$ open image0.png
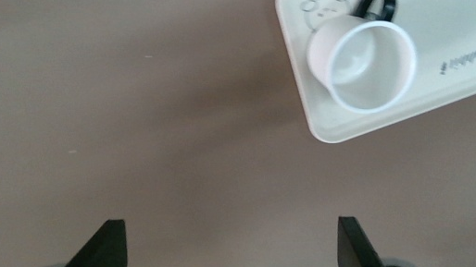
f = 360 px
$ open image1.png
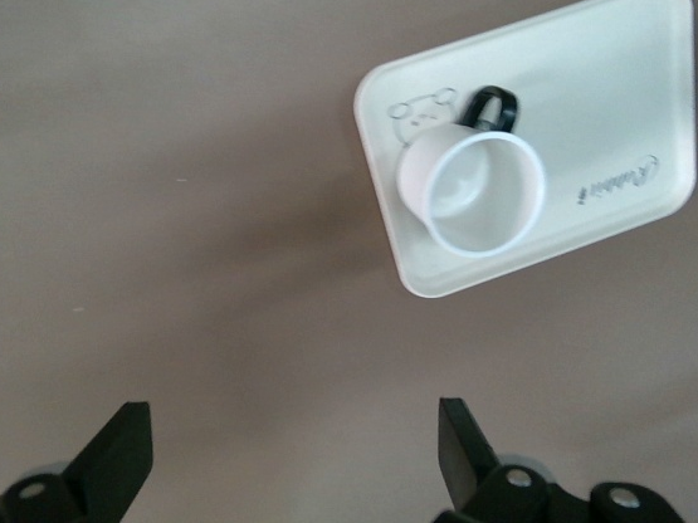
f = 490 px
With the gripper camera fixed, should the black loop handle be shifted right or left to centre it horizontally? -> left
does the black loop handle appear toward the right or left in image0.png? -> right
